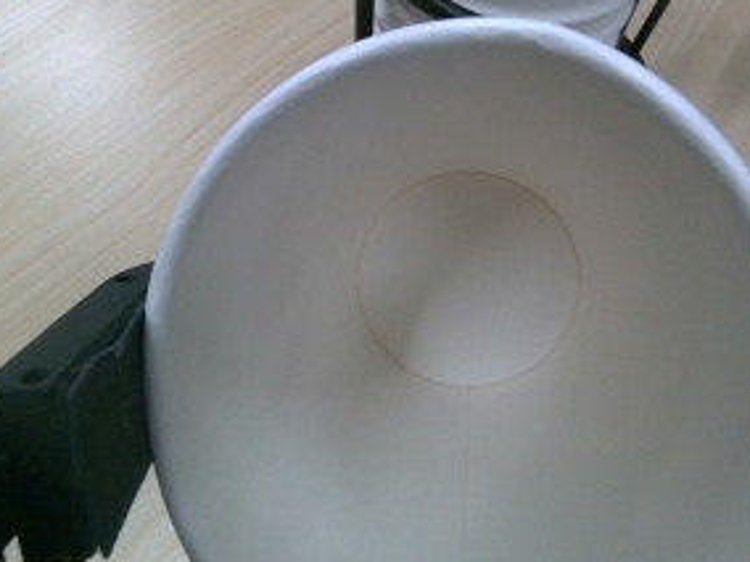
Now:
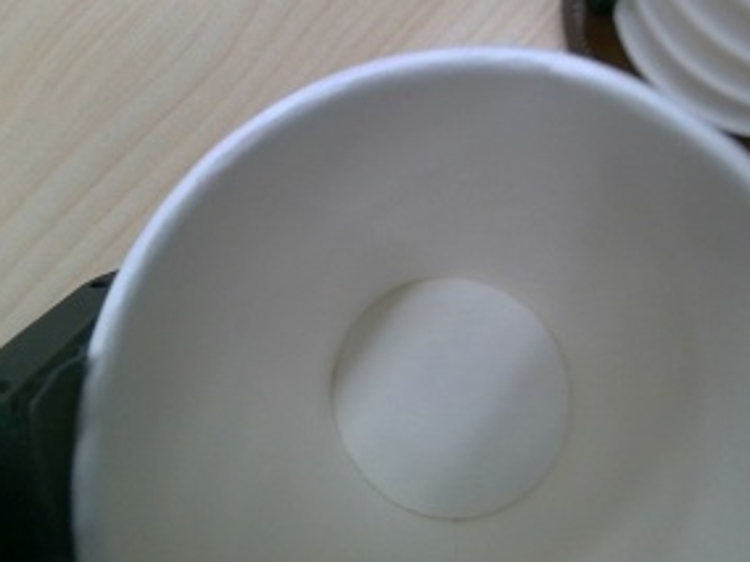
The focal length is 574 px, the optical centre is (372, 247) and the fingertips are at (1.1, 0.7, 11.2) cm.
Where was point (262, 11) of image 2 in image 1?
[164, 166]
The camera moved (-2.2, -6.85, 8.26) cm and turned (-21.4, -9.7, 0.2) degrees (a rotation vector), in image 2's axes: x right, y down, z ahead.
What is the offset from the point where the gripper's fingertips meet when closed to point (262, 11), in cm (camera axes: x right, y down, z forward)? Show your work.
In image 1: (164, 166)
Lens distortion: small
Corrected for the turn = (164, 166) rotated by (21.4, 9.7, -0.2) degrees = (249, -66)
Disparity in y = -66 - 11 = -77 px
Pixels from centre = -66 - 247 = -313 px
Depth = (focal length * move down - pixels from centre * move ahead) / disparity = (574 * (-6.85) - (-313) * 8.26) / (-77) = (-3931.9 - (-2585.38)) / (-77) = -1346.52 / (-77) = 17.5 cm
Right of the camera = (x - centre x) * depth / focal length = (262 - 372) * 17.5 / 574 = -3.4 cm
Down from the camera = (y - centre y) * depth / focal length = (11 - 247) * 17.5 / 574 = -7.2 cm
Offset = (right, down, depth) - fingertips = (-3.4, -7.2, 17.5) - (1.1, 0.7, 11.2) = (-4.5, -7.9, 6.3) cm
Between the fingers? no
